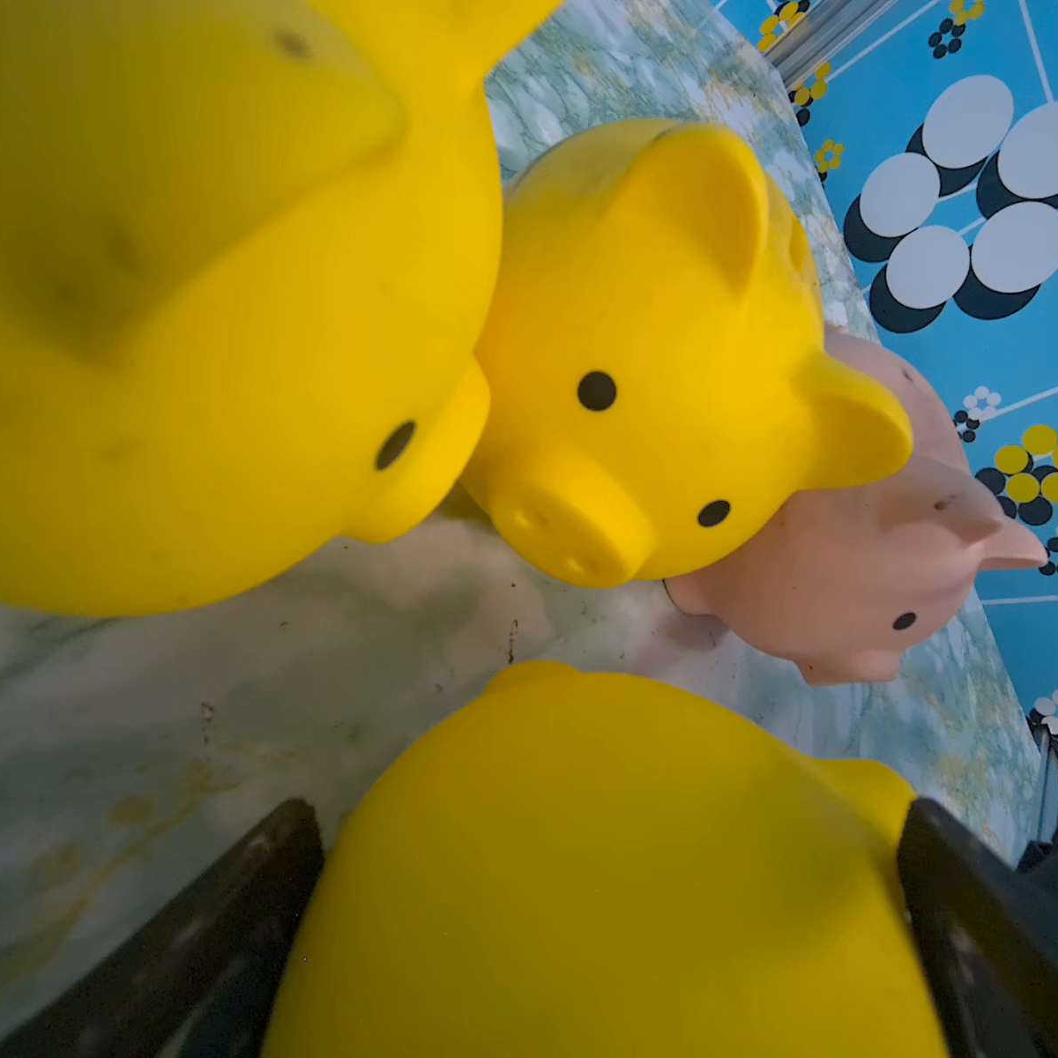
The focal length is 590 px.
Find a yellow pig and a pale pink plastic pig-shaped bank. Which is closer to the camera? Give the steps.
Yellow pig: at (675, 406), depth ≈ 12.2 cm
Pale pink plastic pig-shaped bank: at (845, 582), depth ≈ 18.0 cm
Depths: 12.2 < 18.0
Closer: yellow pig
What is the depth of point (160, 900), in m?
0.10
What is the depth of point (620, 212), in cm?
11.1
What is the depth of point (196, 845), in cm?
10.0
